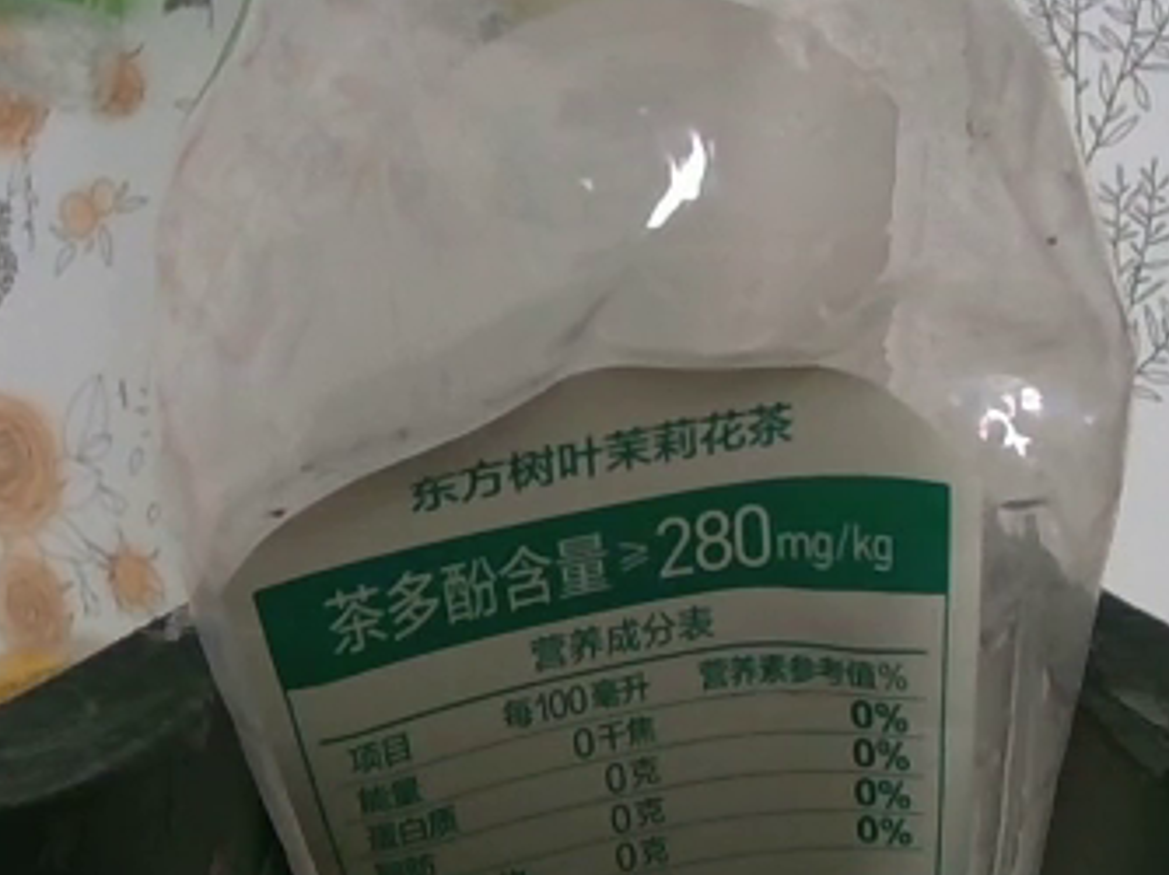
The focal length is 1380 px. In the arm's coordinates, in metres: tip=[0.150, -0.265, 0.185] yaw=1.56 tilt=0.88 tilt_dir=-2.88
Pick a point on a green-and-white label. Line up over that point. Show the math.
Green-and-white label: at (628, 656)
Spot straight below the gripper: (928, 388)
Gap right in the image ≈ 0.020 m (as if seen from straight overhead; perspective puts the point's pixel left of the landing spot)
Gap up in the image ≈ 0.002 m
Image right, in the arm's axes = (cos(yaw), sin(yaw)) = (cos(1.56), sin(1.56)) = (0.011, 1.000)
Image up, in the arm's axes = (-sin(yaw), cos(yaw)) = (-1.000, 0.011)
Move = gap right × image right + gap up × image up = 0.020 × (0.011, 1.000) + 0.002 × (-1.000, 0.011) = (-0.002, 0.020) m
Goal = tip + move = (0.150, -0.265) + (-0.002, 0.020) = (0.148, -0.245) m
Distance to move = √((-0.002)² + 0.020²) = 0.02010 m
Lined up before moving (within 0.02 m)? 0.02010 ≥ 0.02, so no
